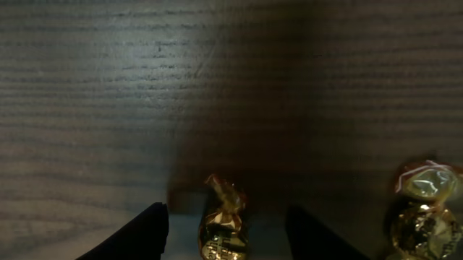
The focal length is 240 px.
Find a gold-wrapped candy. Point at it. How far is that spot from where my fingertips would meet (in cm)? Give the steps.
Where the fingertips would meet: at (231, 204), depth ≈ 9.9 cm
Gold-wrapped candy: at (222, 226), depth ≈ 9.3 cm
Ahead = object depth − fingertip depth = 9.3 − 9.9 = -0.6 cm
Right of the fingertips ≈ -0.3 cm
Down from the fingertips ≈ 0.6 cm
Total distance = √(ahead² + right² + down²) = √((-0.6)² + (-0.3)² + 0.6²) = 0.9 cm
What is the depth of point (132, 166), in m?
0.099
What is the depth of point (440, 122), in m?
0.091
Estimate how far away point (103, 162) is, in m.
0.099
